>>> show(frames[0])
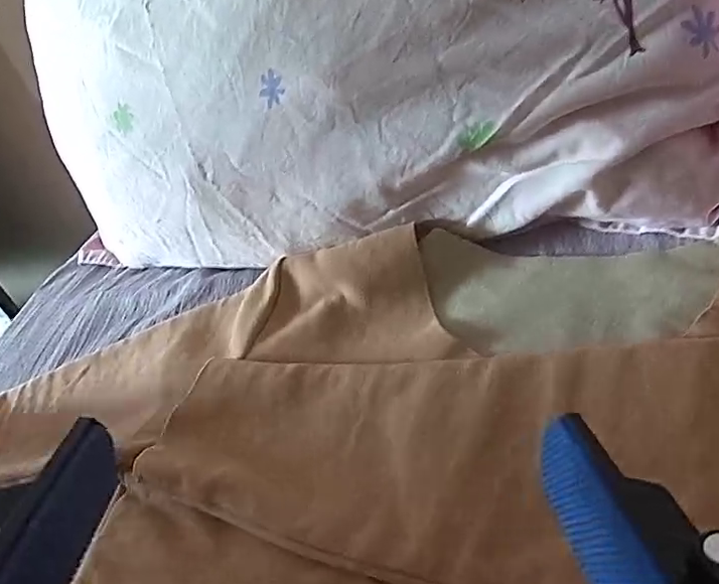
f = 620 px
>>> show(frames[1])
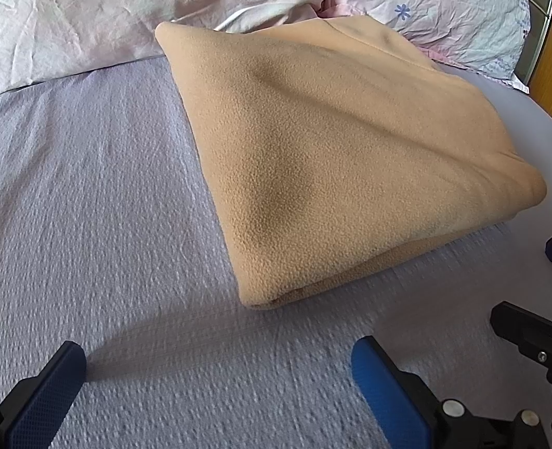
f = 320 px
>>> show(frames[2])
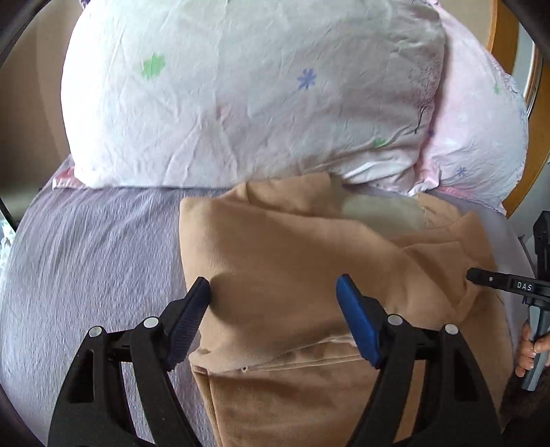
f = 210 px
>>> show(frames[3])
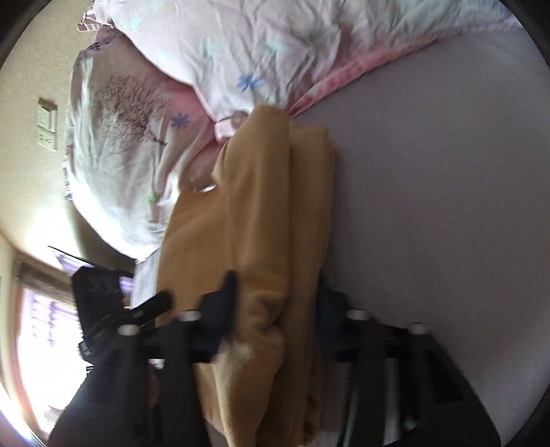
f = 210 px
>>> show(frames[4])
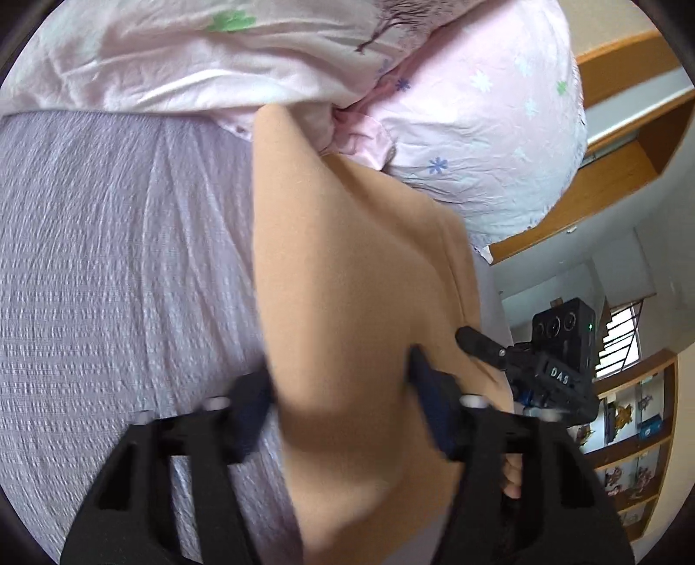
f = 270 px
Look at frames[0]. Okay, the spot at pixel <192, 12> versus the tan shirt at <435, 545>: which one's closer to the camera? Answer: the tan shirt at <435, 545>
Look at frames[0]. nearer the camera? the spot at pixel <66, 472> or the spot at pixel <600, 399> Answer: the spot at pixel <66, 472>
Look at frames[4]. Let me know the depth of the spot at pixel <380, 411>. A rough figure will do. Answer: 10 centimetres
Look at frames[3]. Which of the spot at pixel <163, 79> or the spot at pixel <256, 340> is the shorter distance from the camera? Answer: the spot at pixel <256, 340>
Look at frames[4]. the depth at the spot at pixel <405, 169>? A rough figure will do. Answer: 26 centimetres
